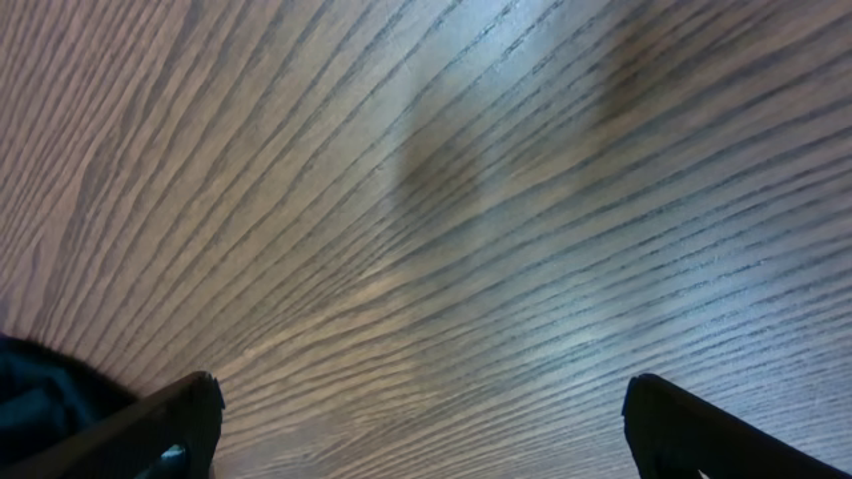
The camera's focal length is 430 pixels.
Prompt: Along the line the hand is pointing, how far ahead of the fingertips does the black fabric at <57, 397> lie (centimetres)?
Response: ~15.1 centimetres

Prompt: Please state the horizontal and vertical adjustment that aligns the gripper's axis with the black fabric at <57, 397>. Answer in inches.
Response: left by 10.0 inches, down by 6.0 inches

